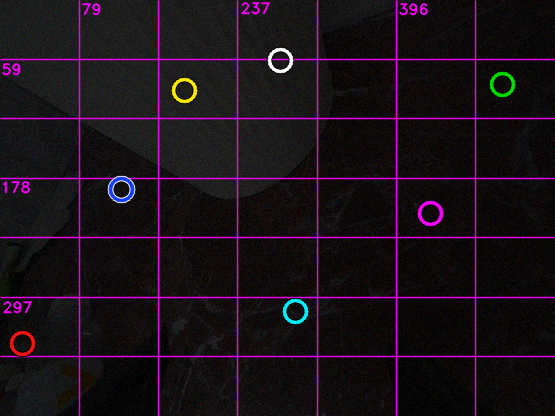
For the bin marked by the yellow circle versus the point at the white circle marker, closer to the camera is the bin marked by the yellow circle.
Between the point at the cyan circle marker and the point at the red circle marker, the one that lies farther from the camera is the point at the red circle marker.
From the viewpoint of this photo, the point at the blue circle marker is 413 mm away.
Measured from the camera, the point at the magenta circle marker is 181 mm away.
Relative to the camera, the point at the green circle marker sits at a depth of 193 mm.
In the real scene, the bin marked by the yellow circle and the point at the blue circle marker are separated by 345 mm, point to point.
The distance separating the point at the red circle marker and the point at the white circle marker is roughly 556 mm.
